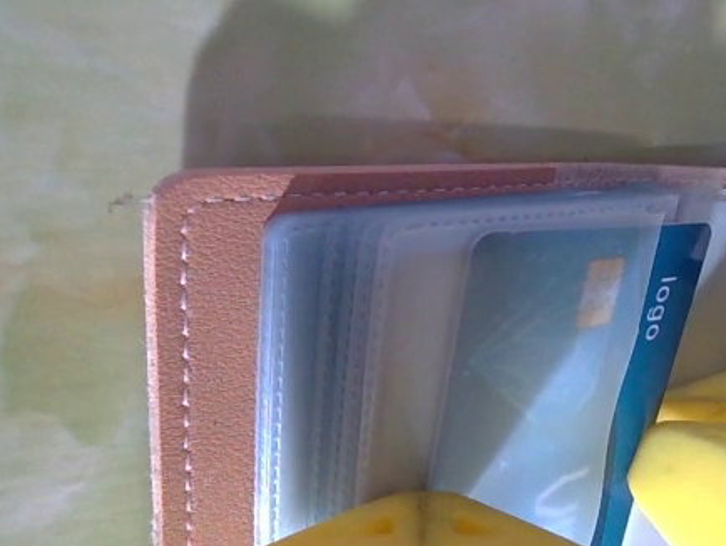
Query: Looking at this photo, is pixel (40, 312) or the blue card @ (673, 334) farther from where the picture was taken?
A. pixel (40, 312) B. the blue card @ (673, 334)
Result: B
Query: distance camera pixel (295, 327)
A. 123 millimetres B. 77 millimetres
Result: B
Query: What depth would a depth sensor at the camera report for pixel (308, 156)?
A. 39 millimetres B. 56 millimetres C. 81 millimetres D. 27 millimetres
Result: C
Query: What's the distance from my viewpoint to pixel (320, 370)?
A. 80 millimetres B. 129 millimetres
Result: A
